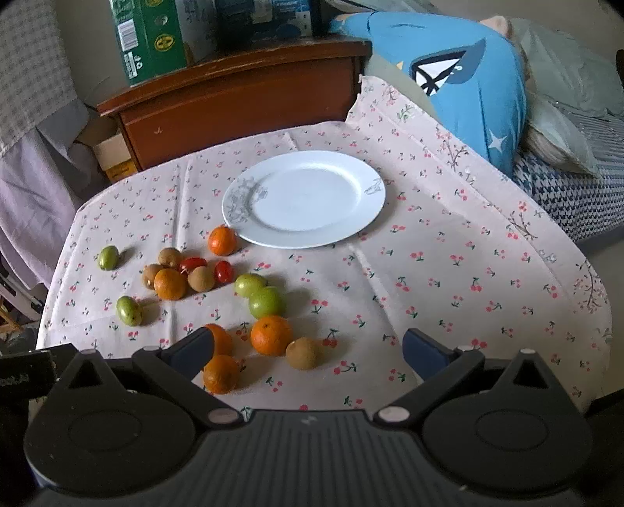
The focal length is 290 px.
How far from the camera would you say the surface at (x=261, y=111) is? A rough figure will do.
Looks like 18 in.
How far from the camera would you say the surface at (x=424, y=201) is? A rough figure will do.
Looks like 13 in.
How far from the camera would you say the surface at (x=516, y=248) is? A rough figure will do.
Looks like 10 in.
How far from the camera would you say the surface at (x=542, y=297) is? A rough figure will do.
Looks like 9 in.
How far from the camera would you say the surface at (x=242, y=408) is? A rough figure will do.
Looks like 8 in.
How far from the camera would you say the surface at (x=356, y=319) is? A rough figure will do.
Looks like 10 in.
